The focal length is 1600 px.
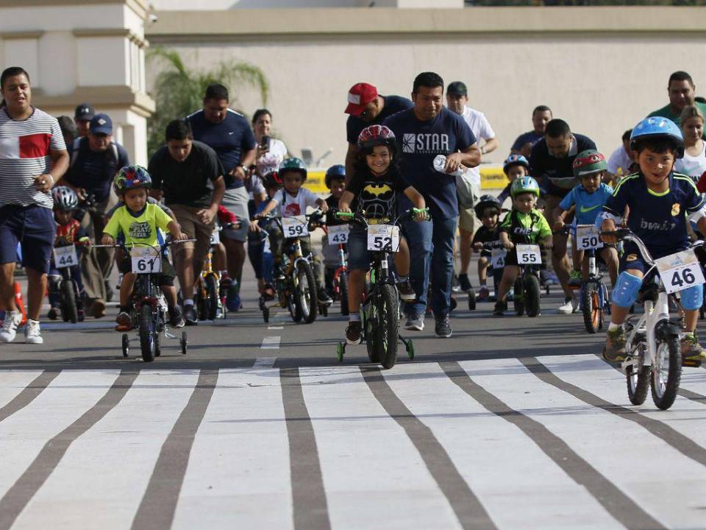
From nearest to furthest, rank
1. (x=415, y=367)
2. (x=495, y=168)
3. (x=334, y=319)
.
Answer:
(x=415, y=367) → (x=334, y=319) → (x=495, y=168)

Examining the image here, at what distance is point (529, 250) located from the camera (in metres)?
14.6

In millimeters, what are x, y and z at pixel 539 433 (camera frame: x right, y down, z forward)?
(875, 792, 7496)

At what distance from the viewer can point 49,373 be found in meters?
10.9

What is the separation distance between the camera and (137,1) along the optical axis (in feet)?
146

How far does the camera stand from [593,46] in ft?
180

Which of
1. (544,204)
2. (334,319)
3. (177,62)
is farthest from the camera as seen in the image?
(177,62)

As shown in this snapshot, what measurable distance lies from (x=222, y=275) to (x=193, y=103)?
119 feet

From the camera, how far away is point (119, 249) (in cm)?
1298

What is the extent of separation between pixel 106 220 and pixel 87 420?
27.2ft

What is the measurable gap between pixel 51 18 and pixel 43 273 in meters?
31.2

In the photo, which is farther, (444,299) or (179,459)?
(444,299)

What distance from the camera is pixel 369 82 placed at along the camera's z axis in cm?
5316

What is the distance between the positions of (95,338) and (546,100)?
43.3 meters

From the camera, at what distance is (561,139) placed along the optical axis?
15.4 m

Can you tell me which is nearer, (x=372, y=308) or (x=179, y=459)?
(x=179, y=459)

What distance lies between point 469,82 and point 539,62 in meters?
2.60

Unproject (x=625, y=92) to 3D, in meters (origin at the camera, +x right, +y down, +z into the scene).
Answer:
(9.55, -6.05, 55.97)

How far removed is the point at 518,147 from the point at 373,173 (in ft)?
28.5

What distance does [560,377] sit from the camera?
32.4ft

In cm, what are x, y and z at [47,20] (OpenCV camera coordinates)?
(-827, -661, 4319)

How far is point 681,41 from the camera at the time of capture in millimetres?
55188
